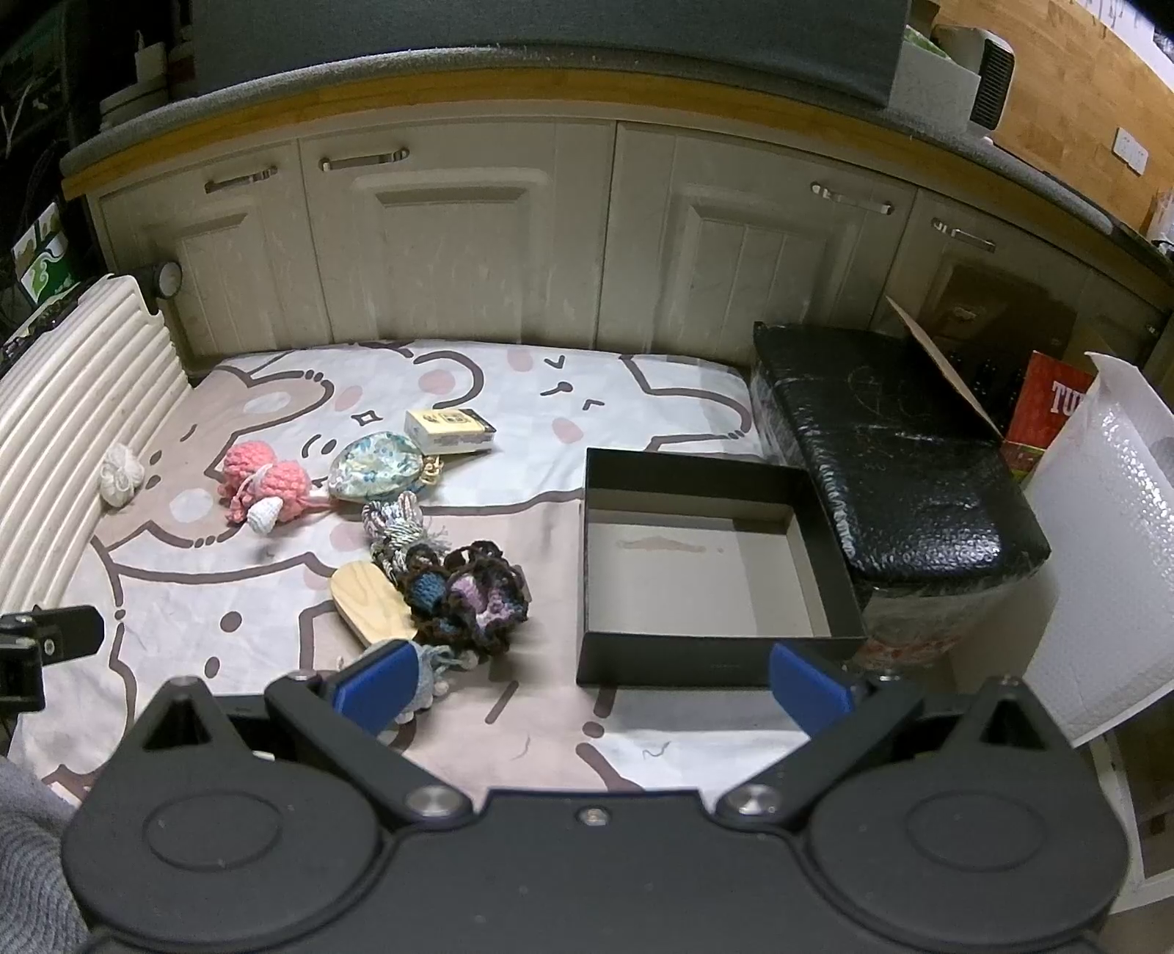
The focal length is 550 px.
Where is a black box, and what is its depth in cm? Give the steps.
Location: (711, 561)
Opposite edges: (584, 565), (848, 576)
Apparent size = sqrt((848 - 584)^2 + (576 - 565)^2) = 264 px
True size ≈ 20.7 cm
Distance = focal length * true size / apparent size = 550 * 20.7 / 264 = 43.1 cm
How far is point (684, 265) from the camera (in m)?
0.568
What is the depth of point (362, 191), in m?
0.485
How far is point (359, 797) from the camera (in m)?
0.052
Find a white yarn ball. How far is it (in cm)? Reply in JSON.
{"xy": [128, 475], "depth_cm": 42.8}
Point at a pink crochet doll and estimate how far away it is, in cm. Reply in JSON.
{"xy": [266, 492], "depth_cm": 40.6}
